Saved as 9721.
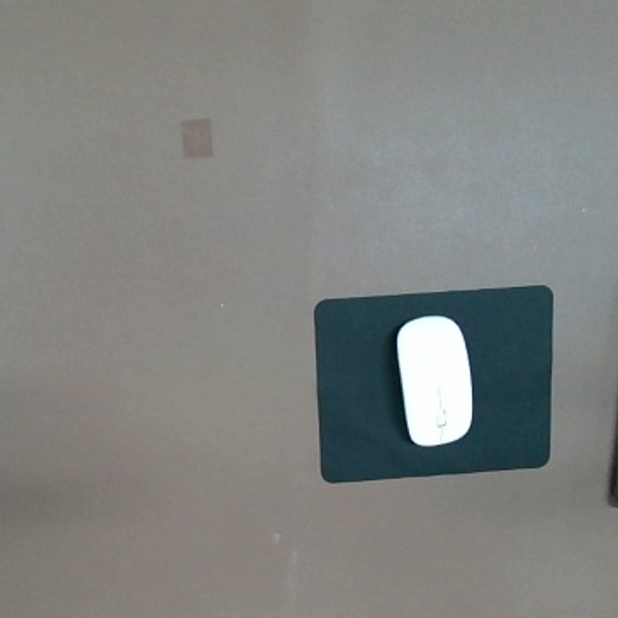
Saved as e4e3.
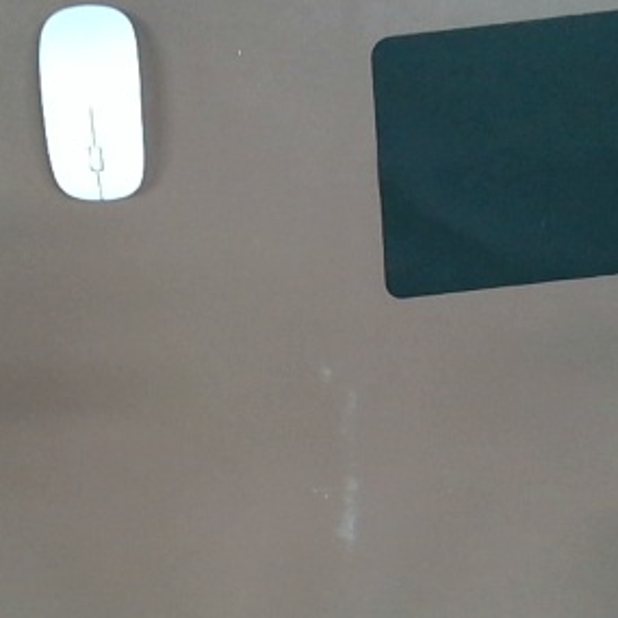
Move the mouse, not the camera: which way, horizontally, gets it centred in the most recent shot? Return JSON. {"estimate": "right"}
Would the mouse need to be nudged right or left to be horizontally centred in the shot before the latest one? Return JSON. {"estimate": "left"}
